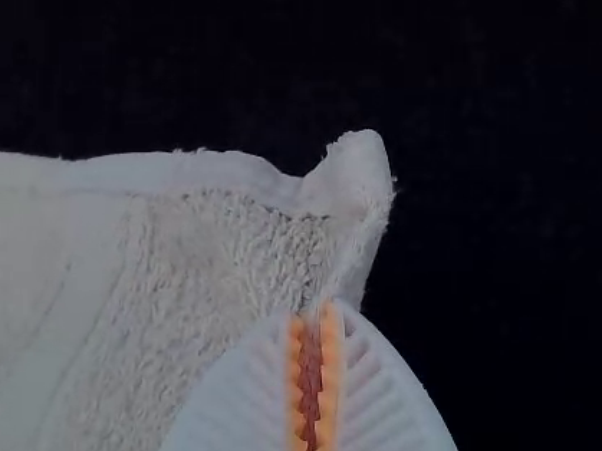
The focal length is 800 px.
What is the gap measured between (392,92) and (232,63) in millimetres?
54

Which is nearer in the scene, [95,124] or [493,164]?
[493,164]

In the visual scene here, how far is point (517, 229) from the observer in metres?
0.205

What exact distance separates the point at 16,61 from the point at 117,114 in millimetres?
59

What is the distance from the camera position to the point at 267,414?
0.098m

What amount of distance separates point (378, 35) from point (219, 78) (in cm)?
5.2

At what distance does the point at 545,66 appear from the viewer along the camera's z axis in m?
0.216

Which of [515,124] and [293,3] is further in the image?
[293,3]

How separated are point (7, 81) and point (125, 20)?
5.3cm

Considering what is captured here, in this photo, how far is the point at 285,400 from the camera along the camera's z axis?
100mm

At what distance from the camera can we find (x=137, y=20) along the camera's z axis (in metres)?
0.268

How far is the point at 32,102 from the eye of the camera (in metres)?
0.272

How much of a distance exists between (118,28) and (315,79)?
3.16 inches

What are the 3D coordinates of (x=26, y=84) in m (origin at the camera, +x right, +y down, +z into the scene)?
(-0.102, -0.052, 0.276)

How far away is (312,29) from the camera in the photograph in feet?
0.799

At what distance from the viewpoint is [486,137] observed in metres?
0.215

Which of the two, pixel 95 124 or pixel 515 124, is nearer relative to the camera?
pixel 515 124

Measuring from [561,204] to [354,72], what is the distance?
74mm

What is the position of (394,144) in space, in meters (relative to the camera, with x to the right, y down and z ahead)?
(0.026, -0.023, 0.223)

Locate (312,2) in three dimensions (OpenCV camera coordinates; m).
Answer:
(0.004, -0.071, 0.247)

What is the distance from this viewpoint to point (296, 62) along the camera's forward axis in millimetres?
241
